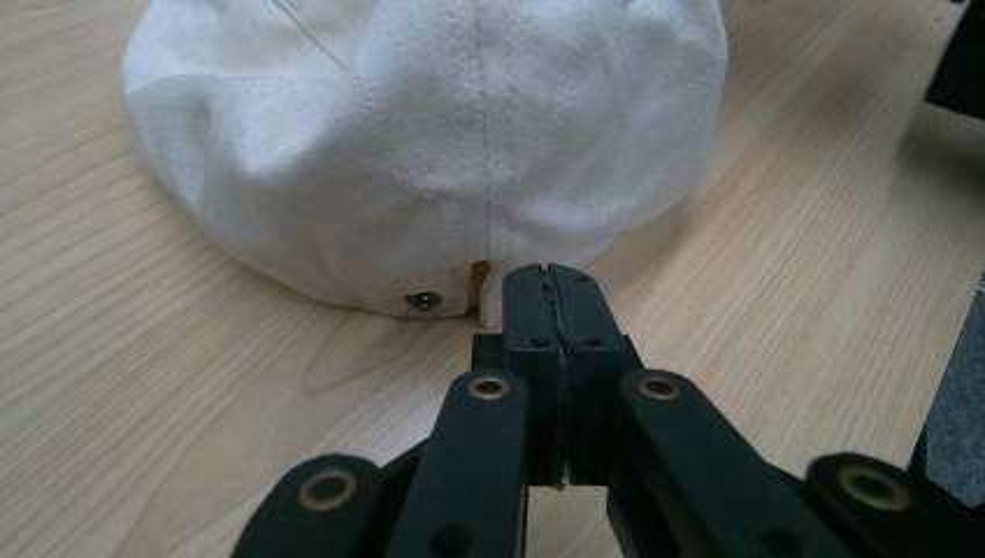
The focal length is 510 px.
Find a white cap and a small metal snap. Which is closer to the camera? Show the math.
White cap: pixel (398, 145), depth ≈ 11.0 cm
Small metal snap: pixel (421, 301), depth ≈ 14.4 cm
Depths: 11.0 < 14.4
Answer: white cap
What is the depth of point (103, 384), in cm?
13.4
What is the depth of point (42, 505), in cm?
11.8
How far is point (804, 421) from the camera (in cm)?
14.1
